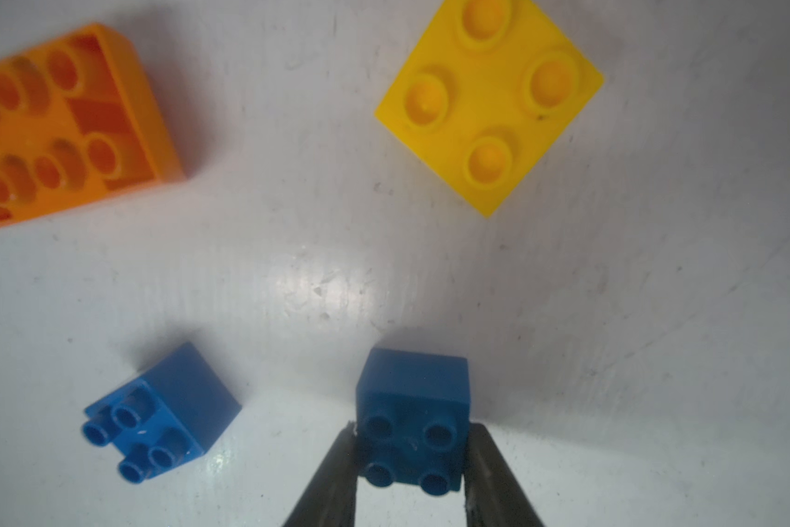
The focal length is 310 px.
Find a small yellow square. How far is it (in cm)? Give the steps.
Pixel: (488, 91)
Endpoints: (424, 33), (552, 144)
Span in pixels = sqrt((552 - 424)**2 + (144 - 33)**2) = 169 px
Real span ~ 3.2 cm
Distance from the camera = focal length * real span / span in pixels = 310 * 3.2 / 169 = 5.9 cm
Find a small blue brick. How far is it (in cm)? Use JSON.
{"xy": [411, 414], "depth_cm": 8.1}
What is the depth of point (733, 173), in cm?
7.0
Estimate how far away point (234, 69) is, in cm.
7.7
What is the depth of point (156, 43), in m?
0.077
